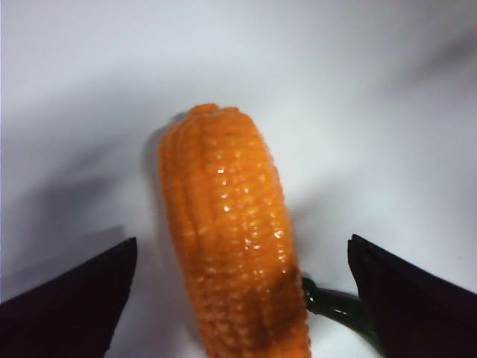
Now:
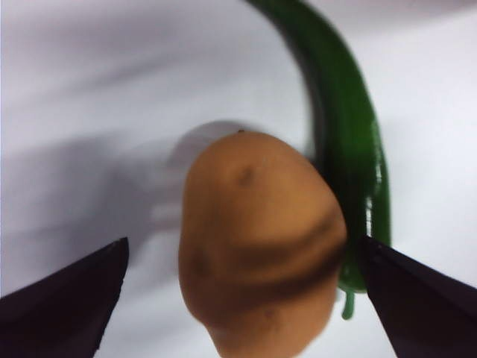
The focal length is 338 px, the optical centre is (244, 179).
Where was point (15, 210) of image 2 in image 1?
out of view
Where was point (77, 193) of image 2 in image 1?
out of view
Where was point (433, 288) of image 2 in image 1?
on the gripper
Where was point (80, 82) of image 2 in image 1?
out of view
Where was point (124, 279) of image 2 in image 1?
on the gripper
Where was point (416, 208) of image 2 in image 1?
out of view
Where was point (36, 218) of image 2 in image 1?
out of view
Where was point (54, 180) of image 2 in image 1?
out of view
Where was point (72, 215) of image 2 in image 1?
out of view
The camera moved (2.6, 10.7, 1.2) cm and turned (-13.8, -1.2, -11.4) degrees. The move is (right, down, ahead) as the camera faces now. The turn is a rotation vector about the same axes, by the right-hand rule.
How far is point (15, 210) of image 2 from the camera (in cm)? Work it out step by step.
Same point in image 1: out of view, so can't triangulate
Depth ≈ 16.5 cm
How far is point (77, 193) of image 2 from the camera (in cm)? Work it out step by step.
Same point in image 1: out of view, so can't triangulate
Depth ≈ 16.8 cm
